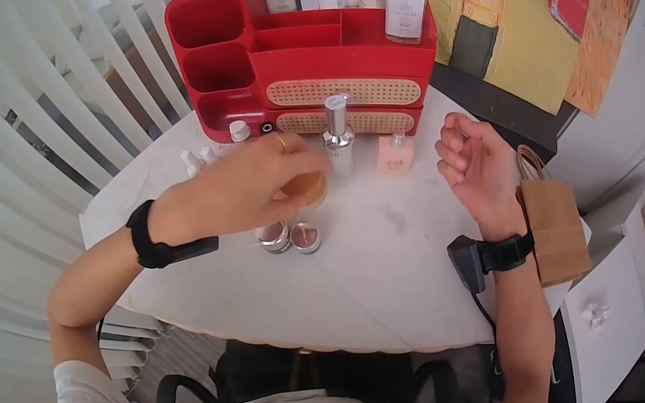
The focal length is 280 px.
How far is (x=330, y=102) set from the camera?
0.29 metres

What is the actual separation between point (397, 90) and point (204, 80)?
277 millimetres

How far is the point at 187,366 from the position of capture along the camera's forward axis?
924mm

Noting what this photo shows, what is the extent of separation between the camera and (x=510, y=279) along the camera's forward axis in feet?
0.83

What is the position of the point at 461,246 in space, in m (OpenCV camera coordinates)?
(0.154, 0.052, 0.286)

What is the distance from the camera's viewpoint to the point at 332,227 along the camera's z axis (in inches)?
14.94

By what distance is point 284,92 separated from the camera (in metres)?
0.34

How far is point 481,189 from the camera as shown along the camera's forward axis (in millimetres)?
271

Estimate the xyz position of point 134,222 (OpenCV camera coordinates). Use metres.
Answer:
(-0.164, 0.020, 0.208)

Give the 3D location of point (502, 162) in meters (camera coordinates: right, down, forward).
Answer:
(0.181, -0.037, 0.241)

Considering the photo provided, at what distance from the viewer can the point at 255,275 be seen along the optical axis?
0.36 metres

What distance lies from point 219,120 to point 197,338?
96.5 centimetres

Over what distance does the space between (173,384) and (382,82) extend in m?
0.66

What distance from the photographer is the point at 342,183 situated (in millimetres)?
404

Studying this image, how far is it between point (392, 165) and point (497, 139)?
6.16 inches

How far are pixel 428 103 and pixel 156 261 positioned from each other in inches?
18.10

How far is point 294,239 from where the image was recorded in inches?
13.75
